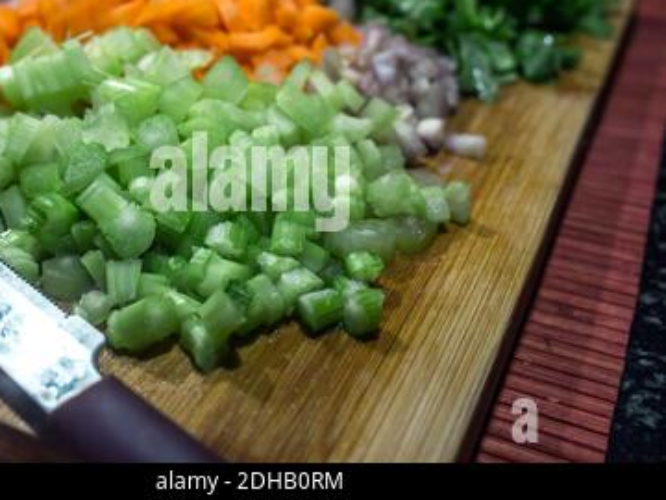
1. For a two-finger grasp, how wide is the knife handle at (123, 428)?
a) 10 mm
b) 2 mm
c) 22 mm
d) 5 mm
c
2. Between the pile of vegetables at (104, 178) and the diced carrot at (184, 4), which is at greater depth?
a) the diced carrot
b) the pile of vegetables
a
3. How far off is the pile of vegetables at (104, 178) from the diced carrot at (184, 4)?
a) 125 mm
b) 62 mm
a
